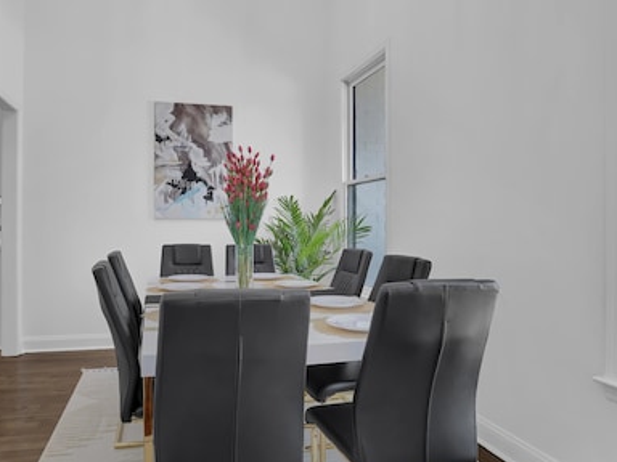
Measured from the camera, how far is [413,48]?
3.37 meters

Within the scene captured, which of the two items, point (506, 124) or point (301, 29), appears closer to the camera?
point (506, 124)

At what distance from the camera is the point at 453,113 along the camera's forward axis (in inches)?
116

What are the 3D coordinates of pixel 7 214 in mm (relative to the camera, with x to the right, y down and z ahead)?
(-2566, -145, 4073)

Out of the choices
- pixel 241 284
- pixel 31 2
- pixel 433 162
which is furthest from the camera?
pixel 31 2

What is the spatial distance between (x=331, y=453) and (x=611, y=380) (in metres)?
1.25

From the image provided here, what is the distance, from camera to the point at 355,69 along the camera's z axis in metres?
4.28

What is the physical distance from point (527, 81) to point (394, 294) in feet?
5.09

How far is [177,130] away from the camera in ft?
15.1

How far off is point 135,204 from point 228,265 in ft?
4.90

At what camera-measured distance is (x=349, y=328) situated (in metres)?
1.72

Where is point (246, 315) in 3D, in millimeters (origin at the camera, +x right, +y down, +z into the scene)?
(-162, 216, 1277)

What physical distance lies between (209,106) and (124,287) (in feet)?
9.26

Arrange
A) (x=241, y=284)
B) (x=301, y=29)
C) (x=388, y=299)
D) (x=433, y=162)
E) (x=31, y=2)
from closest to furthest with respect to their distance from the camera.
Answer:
(x=388, y=299) < (x=241, y=284) < (x=433, y=162) < (x=31, y=2) < (x=301, y=29)

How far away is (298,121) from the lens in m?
5.00

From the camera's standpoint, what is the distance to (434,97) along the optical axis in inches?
124

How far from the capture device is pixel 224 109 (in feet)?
15.5

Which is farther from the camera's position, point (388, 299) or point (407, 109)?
point (407, 109)

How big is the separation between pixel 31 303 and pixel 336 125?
3.21 m

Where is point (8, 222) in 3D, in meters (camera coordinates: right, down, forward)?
(-2.55, -0.08, 4.06)

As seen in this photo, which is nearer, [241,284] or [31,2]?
[241,284]

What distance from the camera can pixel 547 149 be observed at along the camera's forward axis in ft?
7.49

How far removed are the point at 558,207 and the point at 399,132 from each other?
1.55 metres
